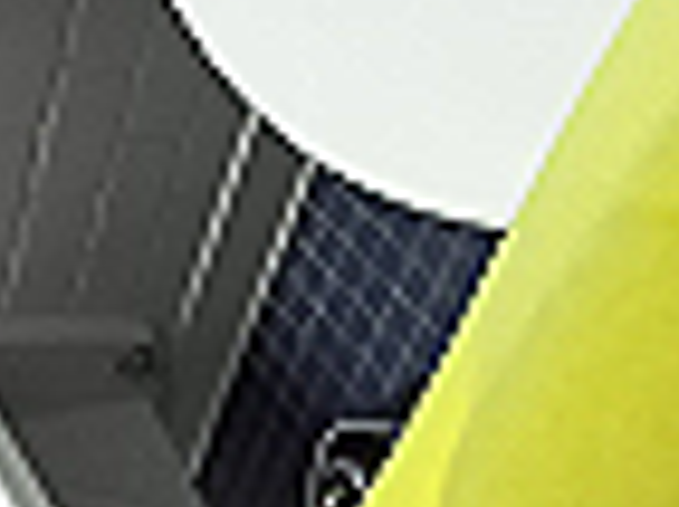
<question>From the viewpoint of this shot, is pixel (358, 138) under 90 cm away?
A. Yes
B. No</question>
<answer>A. Yes</answer>
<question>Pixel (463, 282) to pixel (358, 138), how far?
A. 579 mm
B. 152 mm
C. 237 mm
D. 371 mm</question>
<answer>A. 579 mm</answer>
